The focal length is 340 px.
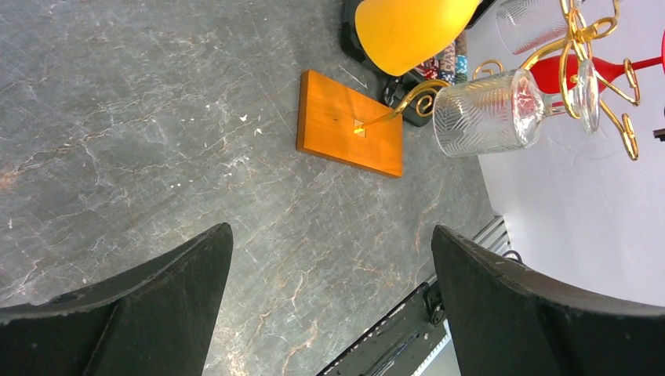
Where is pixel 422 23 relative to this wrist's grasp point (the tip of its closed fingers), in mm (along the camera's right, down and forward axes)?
(76, -164, 147)

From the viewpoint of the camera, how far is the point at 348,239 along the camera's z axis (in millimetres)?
519

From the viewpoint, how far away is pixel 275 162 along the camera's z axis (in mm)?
451

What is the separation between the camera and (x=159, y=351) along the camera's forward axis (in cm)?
8.5

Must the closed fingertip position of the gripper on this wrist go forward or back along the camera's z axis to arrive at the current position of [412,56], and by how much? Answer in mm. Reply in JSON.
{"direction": "forward", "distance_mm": 173}

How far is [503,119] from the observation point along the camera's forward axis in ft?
0.887

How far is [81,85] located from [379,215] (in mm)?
427

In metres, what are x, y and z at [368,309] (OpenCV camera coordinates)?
(0.048, 0.187, 0.528)

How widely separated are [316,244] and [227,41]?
0.291 metres

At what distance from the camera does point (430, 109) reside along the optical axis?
66.9 cm

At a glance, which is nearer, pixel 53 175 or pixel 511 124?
pixel 511 124

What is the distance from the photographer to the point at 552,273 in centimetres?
84.7

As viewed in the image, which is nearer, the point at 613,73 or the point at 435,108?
the point at 435,108

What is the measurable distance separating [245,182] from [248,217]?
4.3 cm

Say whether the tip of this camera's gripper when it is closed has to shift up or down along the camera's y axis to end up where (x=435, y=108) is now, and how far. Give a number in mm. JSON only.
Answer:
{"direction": "up", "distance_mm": 91}

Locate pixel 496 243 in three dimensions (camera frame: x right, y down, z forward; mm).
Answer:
(399, 136, 849)

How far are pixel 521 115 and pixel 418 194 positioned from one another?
1.300 feet

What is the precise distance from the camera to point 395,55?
0.324 m

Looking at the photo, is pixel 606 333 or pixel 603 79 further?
pixel 603 79

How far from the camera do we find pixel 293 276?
0.446m

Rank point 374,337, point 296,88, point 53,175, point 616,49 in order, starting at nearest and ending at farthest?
point 53,175 → point 296,88 → point 374,337 → point 616,49

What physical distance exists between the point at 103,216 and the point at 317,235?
0.834 feet

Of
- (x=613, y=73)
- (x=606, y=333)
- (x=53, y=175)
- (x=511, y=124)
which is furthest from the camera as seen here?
(x=613, y=73)

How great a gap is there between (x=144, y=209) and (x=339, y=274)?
0.272 metres

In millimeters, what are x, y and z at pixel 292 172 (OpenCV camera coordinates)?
(-62, -23, 467)

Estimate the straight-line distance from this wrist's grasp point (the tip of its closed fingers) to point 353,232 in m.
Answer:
0.382

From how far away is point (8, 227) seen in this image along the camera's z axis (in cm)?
27.4
